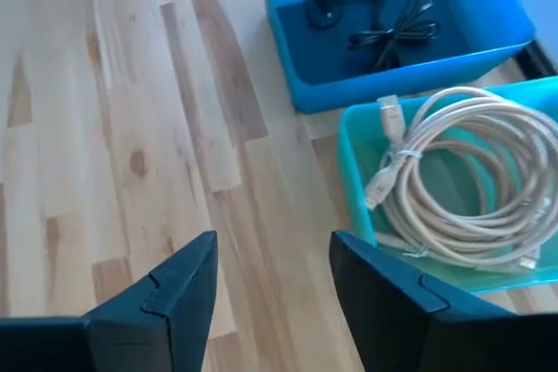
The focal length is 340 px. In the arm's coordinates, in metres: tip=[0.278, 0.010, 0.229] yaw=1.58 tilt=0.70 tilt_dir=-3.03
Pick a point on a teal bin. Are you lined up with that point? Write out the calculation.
Teal bin: at (545, 94)
Spot straight below the gripper: (278, 285)
Offset right in the image: about 0.279 m
Offset up in the image: about 0.186 m
Image right, in the arm's axes = (cos(yaw), sin(yaw)) = (cos(1.58), sin(1.58)) = (-0.009, 1.000)
Image up, in the arm's axes = (-sin(yaw), cos(yaw)) = (-1.000, -0.009)
Move = offset right * image right + offset up * image up = 0.279 * (-0.009, 1.000) + 0.186 * (-1.000, -0.009) = (-0.189, 0.277) m
New position = tip + move = (0.278, 0.010) + (-0.189, 0.277) = (0.089, 0.287) m
Length of the move = sqrt((-0.189)^2 + 0.277^2) = 0.335 m
Lined up (within 0.02 m)? 0.335 >= 0.02, so no
